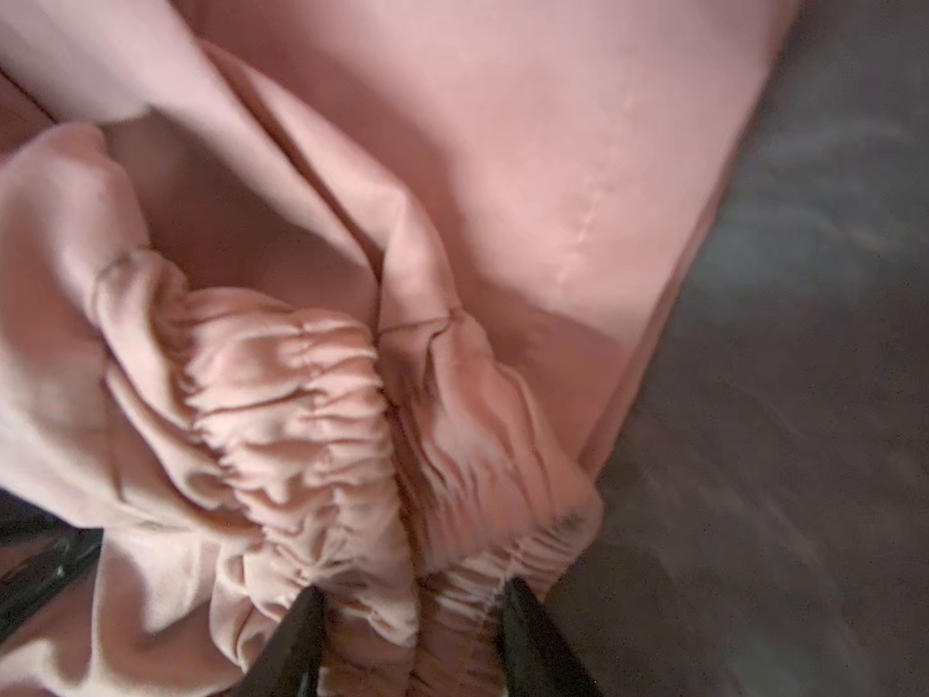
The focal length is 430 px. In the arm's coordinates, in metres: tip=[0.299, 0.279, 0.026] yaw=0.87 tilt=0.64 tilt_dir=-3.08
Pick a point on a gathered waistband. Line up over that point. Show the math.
Gathered waistband: at (294, 420)
Where the gripper would land: (402, 611)
Error right in the picture ≈ -0.011 m
Error up in the picture ≈ 0.041 m
Picture right, in the arm's axes = (cos(yaw), sin(yaw)) = (cos(0.87), sin(0.87)) = (0.645, 0.764)
Picture up, in the arm's axes = (-sin(yaw), cos(yaw)) = (-0.764, 0.645)
Move = error right · picture right + error up · picture up = -0.011 · (0.645, 0.764) + 0.041 · (-0.764, 0.645) = (-0.038, 0.018) m
New position = tip + move = (0.299, 0.279) + (-0.038, 0.018) = (0.261, 0.297) m
Distance to move = √((-0.038)² + 0.018²) = 0.042 m
Lined up already (within 0.02 m)? 0.042 ≥ 0.02, so no
